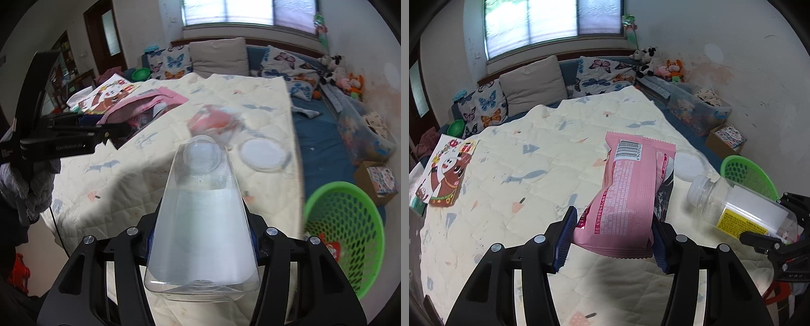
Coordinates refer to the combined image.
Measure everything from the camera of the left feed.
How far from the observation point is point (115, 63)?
2.10 metres

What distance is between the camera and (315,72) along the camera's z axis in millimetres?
975

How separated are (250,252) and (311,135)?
0.91 m

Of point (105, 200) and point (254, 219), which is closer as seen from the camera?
point (254, 219)

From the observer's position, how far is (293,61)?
1.02 metres

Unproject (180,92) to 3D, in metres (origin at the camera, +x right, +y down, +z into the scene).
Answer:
(-0.070, -0.228, 0.479)

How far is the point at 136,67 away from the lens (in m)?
1.82

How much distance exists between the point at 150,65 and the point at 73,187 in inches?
71.67

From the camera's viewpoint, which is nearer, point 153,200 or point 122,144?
point 122,144

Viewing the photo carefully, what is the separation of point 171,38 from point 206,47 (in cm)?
79.7

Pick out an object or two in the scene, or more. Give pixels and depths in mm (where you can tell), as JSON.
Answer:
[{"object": "round white lid", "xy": [263, 154], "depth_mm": 261}, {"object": "crumpled red-and-clear wrapper", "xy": [215, 122]}, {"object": "green basket", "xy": [350, 226]}]

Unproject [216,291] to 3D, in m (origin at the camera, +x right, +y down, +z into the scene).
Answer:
(0.007, 0.061, 0.053)

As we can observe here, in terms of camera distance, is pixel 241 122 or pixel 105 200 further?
pixel 241 122

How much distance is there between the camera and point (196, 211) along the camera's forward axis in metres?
0.10

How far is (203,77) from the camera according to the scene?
1.43 meters

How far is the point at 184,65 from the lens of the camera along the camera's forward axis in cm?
144.3

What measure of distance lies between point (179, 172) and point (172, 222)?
0.164ft

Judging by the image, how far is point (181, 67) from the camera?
1.44m
